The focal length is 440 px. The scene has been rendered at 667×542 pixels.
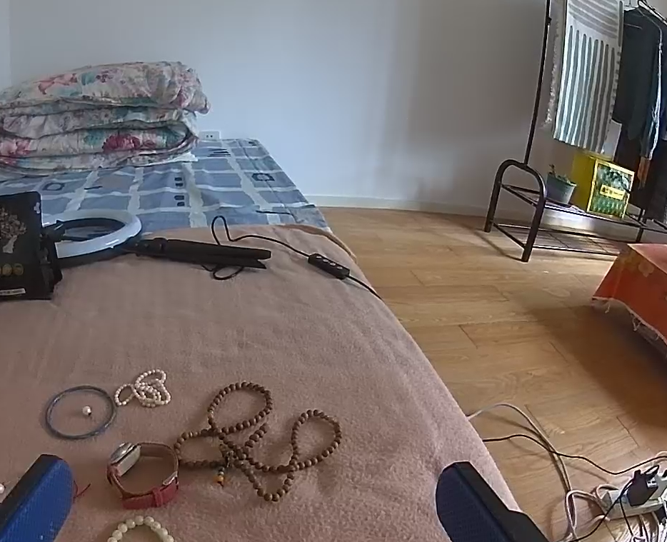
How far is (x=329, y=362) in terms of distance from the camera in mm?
479

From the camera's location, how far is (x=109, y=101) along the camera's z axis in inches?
42.80

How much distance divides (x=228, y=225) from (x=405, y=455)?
596mm

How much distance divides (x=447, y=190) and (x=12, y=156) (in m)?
1.905

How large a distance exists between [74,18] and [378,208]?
159.6 cm

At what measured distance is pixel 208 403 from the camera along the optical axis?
0.392 m

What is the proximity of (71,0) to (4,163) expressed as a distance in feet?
2.571

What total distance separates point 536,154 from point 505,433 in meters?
1.507

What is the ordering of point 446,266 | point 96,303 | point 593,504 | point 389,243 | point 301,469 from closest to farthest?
point 301,469 → point 96,303 → point 593,504 → point 446,266 → point 389,243

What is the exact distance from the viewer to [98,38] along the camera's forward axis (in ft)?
4.499

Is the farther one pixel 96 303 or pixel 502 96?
pixel 502 96

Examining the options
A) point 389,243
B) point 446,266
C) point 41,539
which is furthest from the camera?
point 389,243

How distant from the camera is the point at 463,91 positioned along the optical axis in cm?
195.1

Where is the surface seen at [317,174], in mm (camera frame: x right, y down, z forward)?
(-62, -432, 1946)

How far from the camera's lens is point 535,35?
189.6 cm

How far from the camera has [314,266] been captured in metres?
0.693

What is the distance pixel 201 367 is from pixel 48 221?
540 mm

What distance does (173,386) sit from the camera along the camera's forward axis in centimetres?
40.4

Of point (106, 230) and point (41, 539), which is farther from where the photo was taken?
point (106, 230)

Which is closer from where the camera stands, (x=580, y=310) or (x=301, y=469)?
(x=301, y=469)

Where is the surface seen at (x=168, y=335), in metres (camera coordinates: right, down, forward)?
(-0.190, 0.074, 0.480)

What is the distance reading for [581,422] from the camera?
3.040ft

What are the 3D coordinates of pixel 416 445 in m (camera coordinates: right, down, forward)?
(0.083, 0.159, 0.384)
